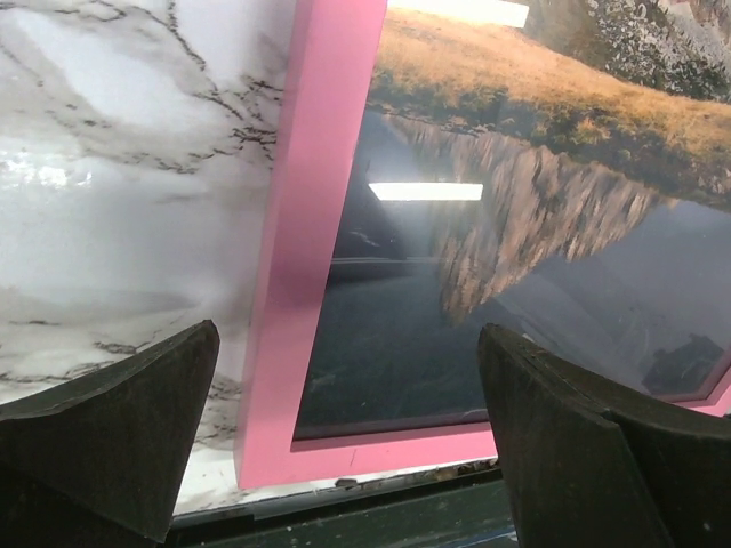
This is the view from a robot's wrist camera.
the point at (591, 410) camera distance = 0.078 meters
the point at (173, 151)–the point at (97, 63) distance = 0.029 meters
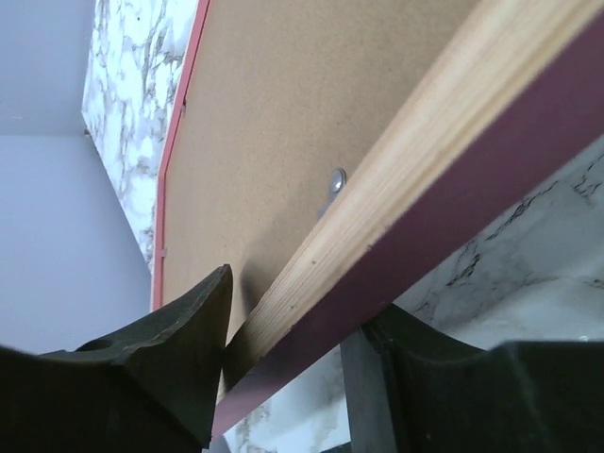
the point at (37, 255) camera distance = 0.580 meters
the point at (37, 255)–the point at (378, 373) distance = 0.669 meters
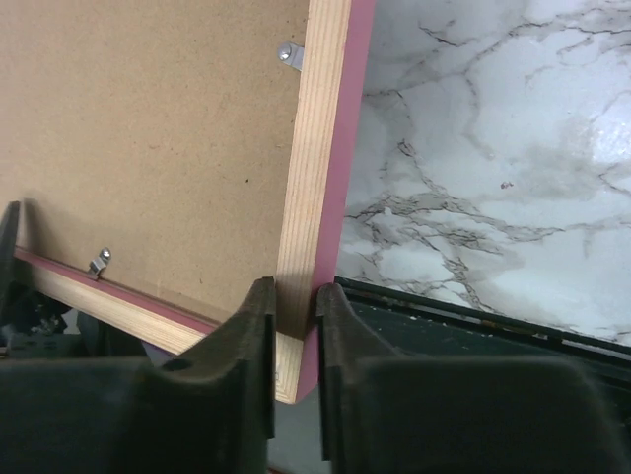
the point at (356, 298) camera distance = 0.355 meters
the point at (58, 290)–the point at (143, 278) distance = 0.057 meters
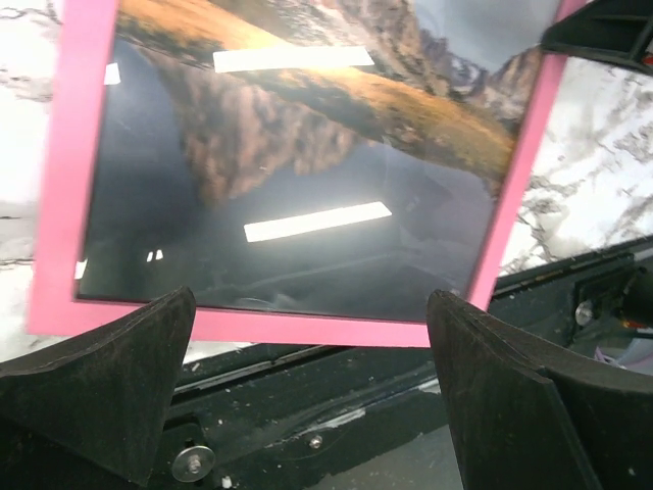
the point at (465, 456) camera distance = 0.110 meters
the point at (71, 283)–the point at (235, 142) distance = 0.125 meters
